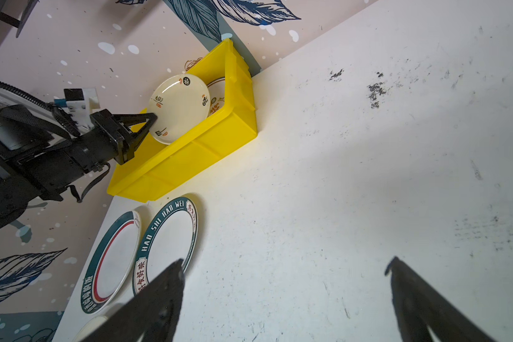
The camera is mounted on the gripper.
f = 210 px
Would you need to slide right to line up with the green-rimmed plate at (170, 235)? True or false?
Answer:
False.
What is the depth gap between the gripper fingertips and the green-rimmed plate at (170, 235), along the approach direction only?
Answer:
249 mm ahead.
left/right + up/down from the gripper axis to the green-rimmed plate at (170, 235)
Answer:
Move the gripper 233 mm to the left and 247 mm down.
